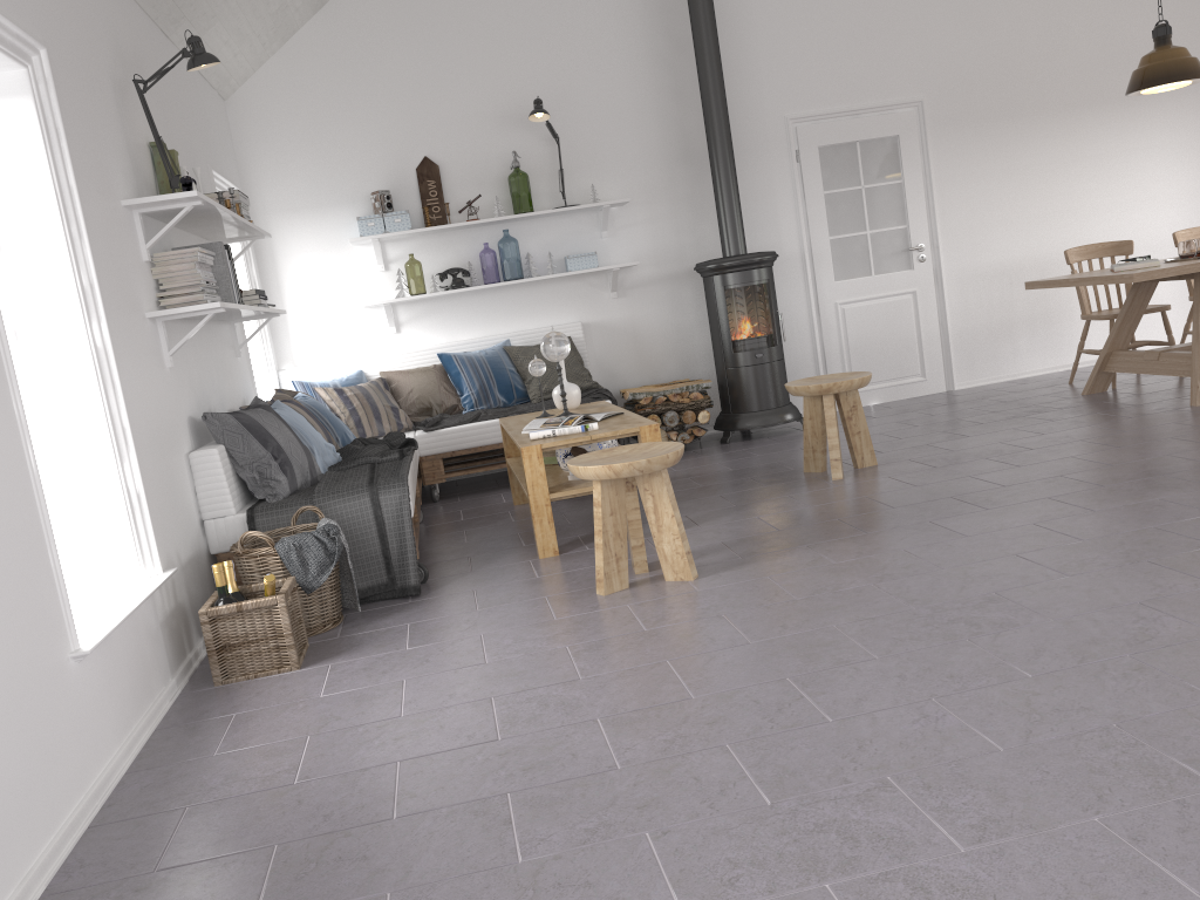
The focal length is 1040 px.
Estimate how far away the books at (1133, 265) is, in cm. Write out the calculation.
Edges: (1111, 268), (1161, 261)
Real size ≈ 28.5 cm
Size in the image = √((1161 - 1111)² + (268 - 261)²) = 50 px
Depth = focal length × real size / size in the image = 1040 × 28.5 / 50 = 592.8 cm
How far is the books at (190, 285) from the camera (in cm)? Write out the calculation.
Edges: (157, 286), (215, 284)
Real size ≈ 23.1 cm
Size in the image = √((215 - 157)² + (286 - 284)²) = 58 px
Depth = focal length × real size / size in the image = 1040 × 23.1 / 58 = 414.2 cm
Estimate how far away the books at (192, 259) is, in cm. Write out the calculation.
Edges: (151, 258), (213, 258)
Real size ≈ 24.9 cm
Size in the image = 213 - 151 = 62 px
Depth = focal length × real size / size in the image = 1040 × 24.9 / 62 = 417.7 cm
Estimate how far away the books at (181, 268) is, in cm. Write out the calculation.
Edges: (151, 268), (213, 273)
Real size ≈ 25.1 cm
Size in the image = √((213 - 151)² + (273 - 268)²) = 62 px
Depth = focal length × real size / size in the image = 1040 × 25.1 / 62 = 421.0 cm
